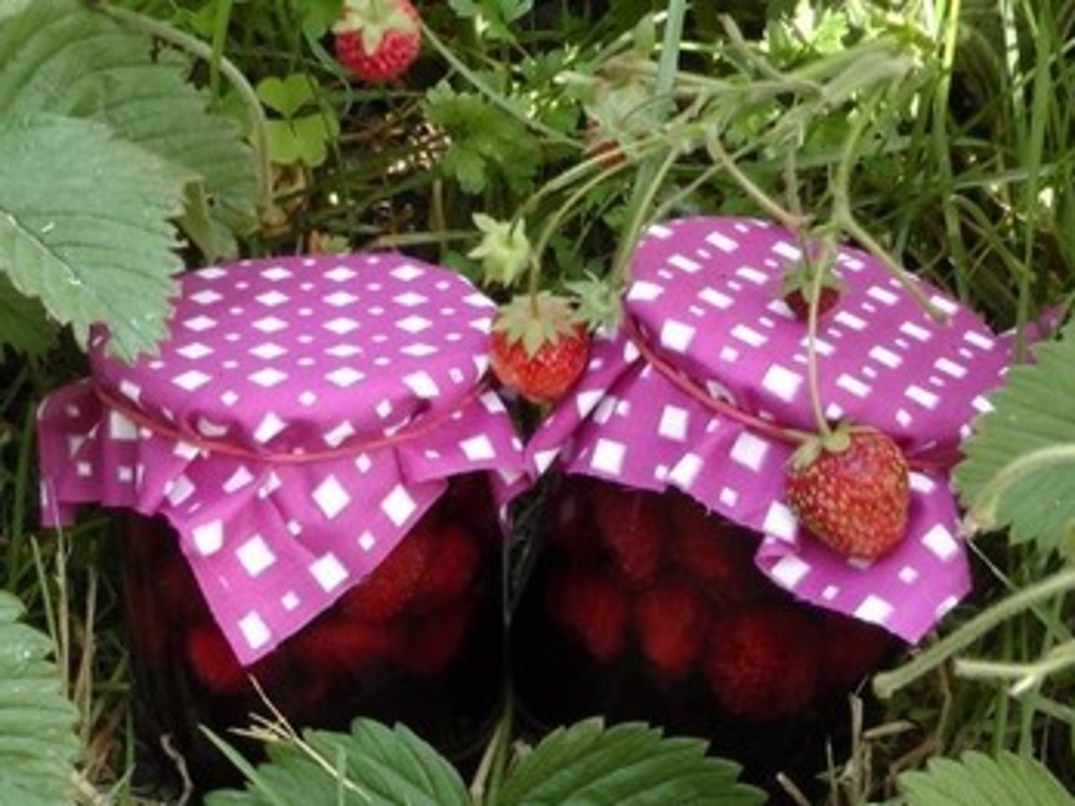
> What's the actual width across the jar of jam at (718, 514)? (Unit: inches) Leave out the unit.
3.6
> Edge to edge, how wide is the ripe red strawberry at (851, 492)? (Unit: inches) Leave out the unit.
0.9
> What depth would a depth sensor at the camera report for the fabric jar cover at (767, 384)? (Unit: inches) Leave out the unit.
25.4
> Give the depth of the strawberry stem at (813, 285) relative to the camera. (Unit: inches) Leave out the unit.
25.1
